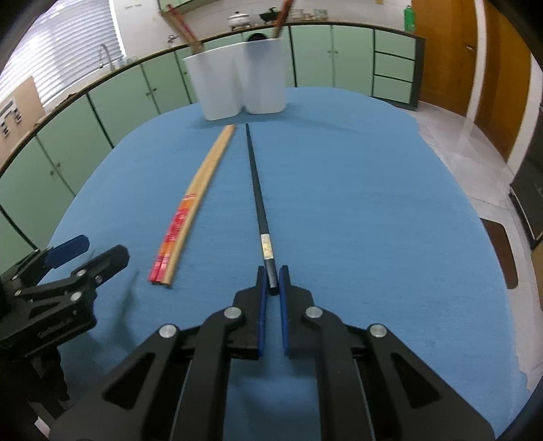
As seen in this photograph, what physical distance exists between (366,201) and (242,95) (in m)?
0.26

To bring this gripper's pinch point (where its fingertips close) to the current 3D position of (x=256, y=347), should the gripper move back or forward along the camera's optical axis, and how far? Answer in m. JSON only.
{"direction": "back", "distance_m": 0.068}

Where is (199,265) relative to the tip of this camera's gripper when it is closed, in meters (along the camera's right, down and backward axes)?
(-0.055, -0.004, -0.016)

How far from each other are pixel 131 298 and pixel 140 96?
1645 mm

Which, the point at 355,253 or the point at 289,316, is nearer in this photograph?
the point at 289,316

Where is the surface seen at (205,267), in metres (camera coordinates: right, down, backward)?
(-0.048, 0.033, -0.144)

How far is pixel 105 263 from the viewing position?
0.356 ft

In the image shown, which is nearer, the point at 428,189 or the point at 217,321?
the point at 217,321

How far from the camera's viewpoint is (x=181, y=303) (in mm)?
128

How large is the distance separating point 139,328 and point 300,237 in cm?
14.0

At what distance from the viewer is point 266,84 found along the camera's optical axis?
259 mm

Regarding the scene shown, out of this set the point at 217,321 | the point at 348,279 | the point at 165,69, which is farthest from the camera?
the point at 165,69

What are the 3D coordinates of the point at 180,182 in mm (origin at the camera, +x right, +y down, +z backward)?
(-103, -44, -214)

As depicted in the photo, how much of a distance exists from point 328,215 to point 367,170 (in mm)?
75

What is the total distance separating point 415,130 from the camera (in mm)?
241

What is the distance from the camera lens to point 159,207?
0.634 feet

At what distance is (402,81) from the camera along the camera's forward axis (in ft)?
4.12

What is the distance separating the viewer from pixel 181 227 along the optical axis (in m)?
0.17

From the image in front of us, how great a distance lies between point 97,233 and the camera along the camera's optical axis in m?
0.18

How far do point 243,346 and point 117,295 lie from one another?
144 millimetres

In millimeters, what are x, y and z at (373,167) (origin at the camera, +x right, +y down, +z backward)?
(103, -55, -189)

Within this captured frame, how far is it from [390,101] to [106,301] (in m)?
2.19

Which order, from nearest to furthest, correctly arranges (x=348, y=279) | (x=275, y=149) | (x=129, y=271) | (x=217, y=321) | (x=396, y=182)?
(x=217, y=321), (x=348, y=279), (x=129, y=271), (x=396, y=182), (x=275, y=149)

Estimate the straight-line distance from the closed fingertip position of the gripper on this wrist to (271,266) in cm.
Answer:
0.9

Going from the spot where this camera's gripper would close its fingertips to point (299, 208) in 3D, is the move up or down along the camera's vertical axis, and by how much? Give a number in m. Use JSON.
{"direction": "up", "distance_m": 0.048}

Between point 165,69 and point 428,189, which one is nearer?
point 428,189

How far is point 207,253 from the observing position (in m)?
0.15
